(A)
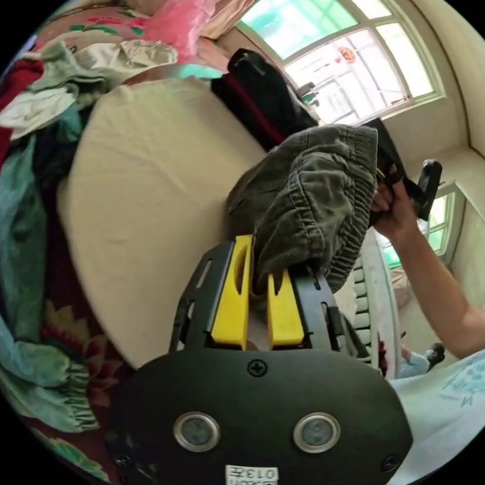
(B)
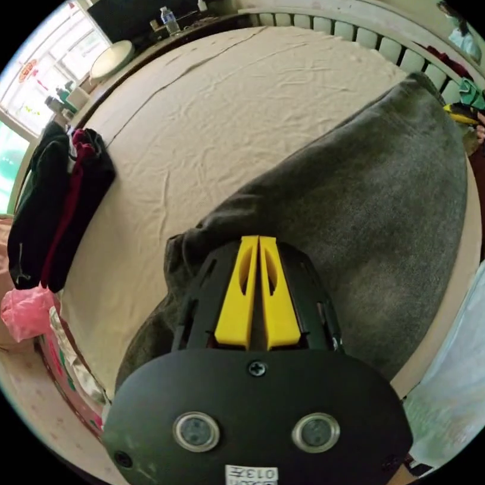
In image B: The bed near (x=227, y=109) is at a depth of 25 cm.
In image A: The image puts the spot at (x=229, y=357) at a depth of 5 cm.
